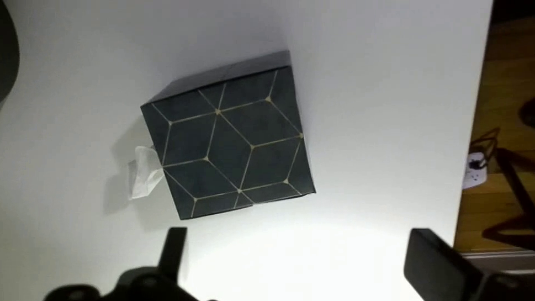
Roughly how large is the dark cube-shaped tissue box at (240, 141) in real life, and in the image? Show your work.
Real span ≈ 12.6 cm
Endpoints: (159, 158), (302, 129)
Span in pixels = √((302 - 159)² + (158 - 129)²) = 146 px
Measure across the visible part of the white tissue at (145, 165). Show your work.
Real span ≈ 6.1 cm
Endpoints: (144, 146), (147, 196)
Span in pixels = √((147 - 144)² + (196 - 146)²) = 50 px
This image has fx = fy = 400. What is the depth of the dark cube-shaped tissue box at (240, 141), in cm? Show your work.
Depth = focal length × real span / span in pixels = 400 × 12.6 / 146 = 34.5 cm
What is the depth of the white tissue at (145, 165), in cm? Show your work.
Depth = focal length × real span / span in pixels = 400 × 6.1 / 50 = 48.8 cm
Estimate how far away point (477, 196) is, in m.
1.266
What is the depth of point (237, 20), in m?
0.406
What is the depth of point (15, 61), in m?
0.441
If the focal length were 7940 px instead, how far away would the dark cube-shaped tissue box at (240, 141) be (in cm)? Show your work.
Depth = focal length × real span / span in pixels = 7940 × 12.6 / 146 = 685.2 cm
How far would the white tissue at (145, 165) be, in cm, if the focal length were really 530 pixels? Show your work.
Depth = focal length × real span / span in pixels = 530 × 6.1 / 50 = 64.7 cm
